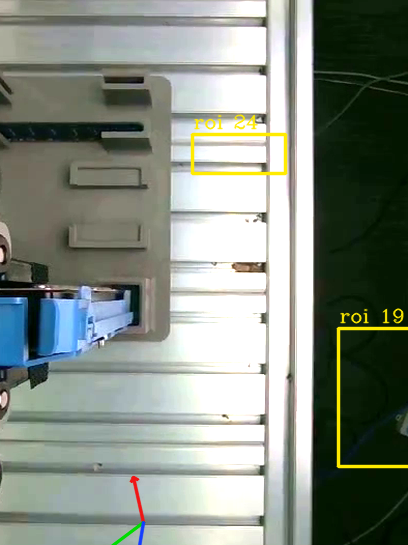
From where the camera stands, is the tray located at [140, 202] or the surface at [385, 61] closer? tray located at [140, 202]
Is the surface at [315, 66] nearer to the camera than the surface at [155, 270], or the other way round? surface at [155, 270]
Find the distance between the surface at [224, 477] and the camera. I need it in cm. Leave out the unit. 31.4
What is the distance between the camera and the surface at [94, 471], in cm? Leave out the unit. 31.0
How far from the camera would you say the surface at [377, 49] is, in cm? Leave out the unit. 123.8
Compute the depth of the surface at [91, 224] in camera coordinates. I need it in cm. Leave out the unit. 30.8
